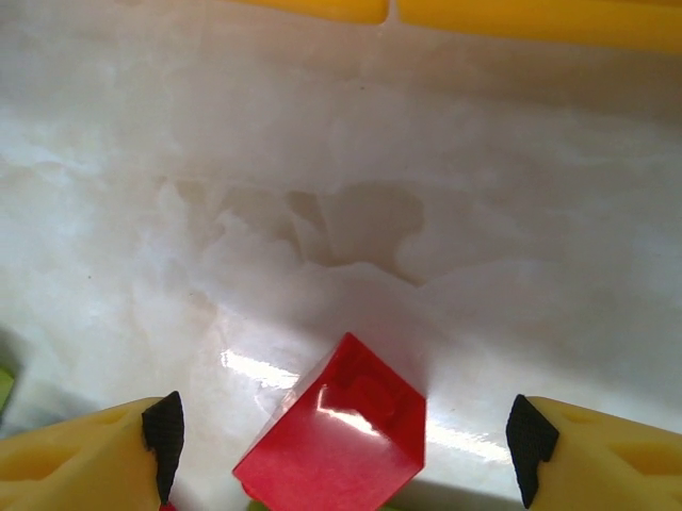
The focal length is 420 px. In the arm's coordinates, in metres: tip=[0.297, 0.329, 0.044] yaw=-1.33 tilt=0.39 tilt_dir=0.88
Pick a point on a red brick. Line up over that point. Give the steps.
Red brick: pixel (336, 437)
Spot straight below the gripper: (358, 385)
Offset right in the picture ≈ -0.005 m
Offset up in the picture ≈ -0.012 m
Picture right, in the arm's axes = (cos(yaw), sin(yaw)) = (cos(-1.33), sin(-1.33)) = (0.238, -0.971)
Picture up, in the arm's axes = (-sin(yaw), cos(yaw)) = (0.971, 0.238)
Move = offset right · picture right + offset up · picture up = -0.005 · (0.238, -0.971) + (-0.012) · (0.971, 0.238) = (-0.013, 0.002) m
Target = tip + move = (0.297, 0.329) + (-0.013, 0.002) = (0.284, 0.331) m
Distance to move = √((-0.013)² + 0.002²) = 0.013 m
Lined up before the move (within 0.02 m)? 0.013 < 0.02, so yes
